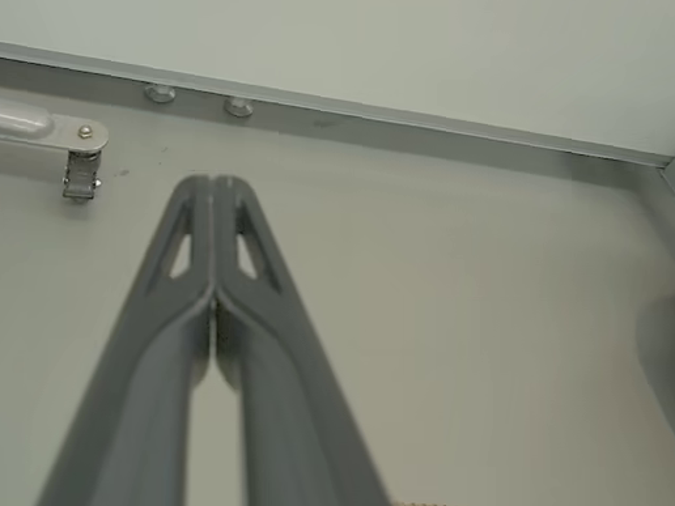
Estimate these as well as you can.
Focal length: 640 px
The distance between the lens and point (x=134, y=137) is 70.5 centimeters.
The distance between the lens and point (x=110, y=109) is 72.3 centimeters.
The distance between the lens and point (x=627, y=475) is 65.8 centimeters.
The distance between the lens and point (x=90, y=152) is 58.3 centimeters.
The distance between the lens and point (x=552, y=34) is 71.5 centimeters.
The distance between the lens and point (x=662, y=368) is 75.8 centimeters.
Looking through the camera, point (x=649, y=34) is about 73.5 centimeters away.
